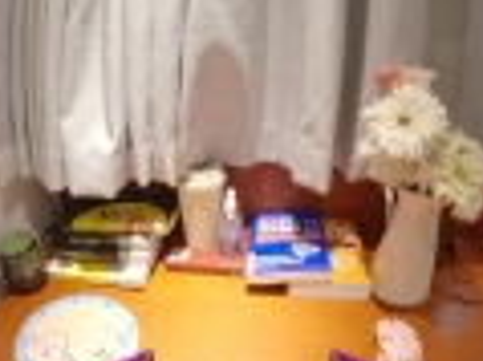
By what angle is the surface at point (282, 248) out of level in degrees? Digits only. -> 6
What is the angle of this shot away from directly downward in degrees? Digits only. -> 66
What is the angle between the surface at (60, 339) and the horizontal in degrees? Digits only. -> 1
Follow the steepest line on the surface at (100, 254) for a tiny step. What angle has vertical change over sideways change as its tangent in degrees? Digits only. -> 58
